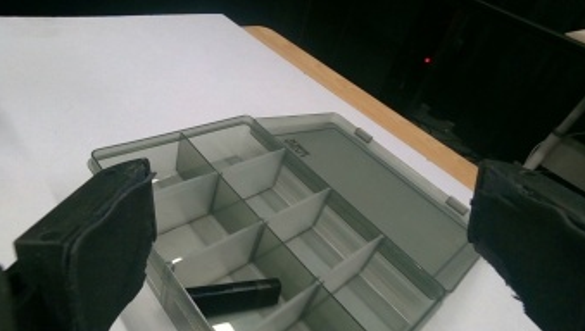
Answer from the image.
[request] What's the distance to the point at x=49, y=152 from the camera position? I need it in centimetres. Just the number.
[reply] 27.3
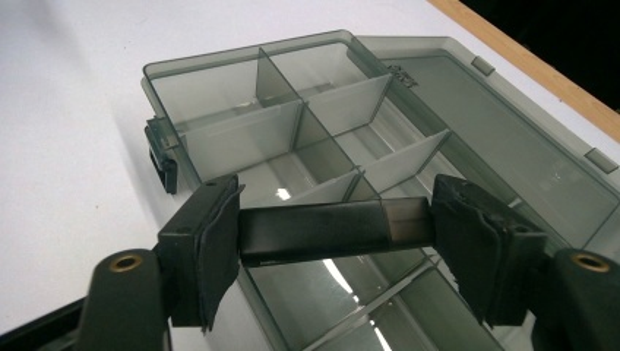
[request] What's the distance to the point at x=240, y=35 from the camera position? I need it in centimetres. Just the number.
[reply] 25.5
